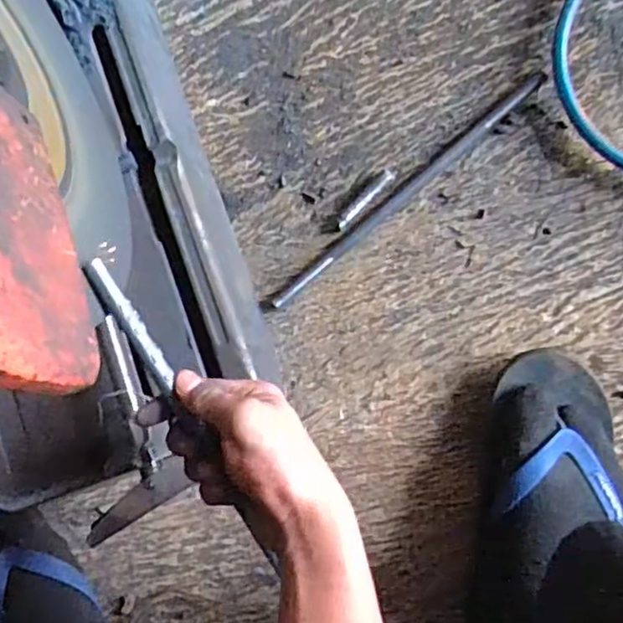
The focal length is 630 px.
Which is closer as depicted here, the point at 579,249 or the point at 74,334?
the point at 74,334

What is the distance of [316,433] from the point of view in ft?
1.81

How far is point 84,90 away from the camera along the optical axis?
0.46 metres

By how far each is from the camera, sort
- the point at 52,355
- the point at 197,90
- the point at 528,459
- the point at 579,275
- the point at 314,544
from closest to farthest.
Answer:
the point at 52,355 → the point at 314,544 → the point at 528,459 → the point at 579,275 → the point at 197,90

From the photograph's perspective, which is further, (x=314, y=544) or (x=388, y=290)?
(x=388, y=290)

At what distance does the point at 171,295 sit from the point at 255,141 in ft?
0.55

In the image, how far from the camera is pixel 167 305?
51.1 centimetres

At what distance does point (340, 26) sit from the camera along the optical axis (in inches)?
22.26

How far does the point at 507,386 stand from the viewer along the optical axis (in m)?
0.49

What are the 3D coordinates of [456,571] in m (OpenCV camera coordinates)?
(0.123, 0.220, 0.528)

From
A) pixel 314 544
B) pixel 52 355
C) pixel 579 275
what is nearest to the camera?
pixel 52 355

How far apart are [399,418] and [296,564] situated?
0.23 m

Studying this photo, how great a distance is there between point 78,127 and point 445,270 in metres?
0.31

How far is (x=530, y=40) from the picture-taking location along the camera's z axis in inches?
21.08

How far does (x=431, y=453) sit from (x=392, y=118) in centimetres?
29.4

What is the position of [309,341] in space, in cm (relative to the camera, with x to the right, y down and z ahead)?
(-0.2, 2.6, 55.6)

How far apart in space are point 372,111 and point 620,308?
270 millimetres

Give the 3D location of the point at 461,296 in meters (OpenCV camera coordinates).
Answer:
(0.128, -0.013, 0.534)

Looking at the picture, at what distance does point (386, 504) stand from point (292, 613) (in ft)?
0.78

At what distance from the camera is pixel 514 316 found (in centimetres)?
52.6

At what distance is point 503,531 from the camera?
1.515ft

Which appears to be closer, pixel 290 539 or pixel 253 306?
pixel 290 539

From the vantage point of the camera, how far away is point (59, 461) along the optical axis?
51.7cm
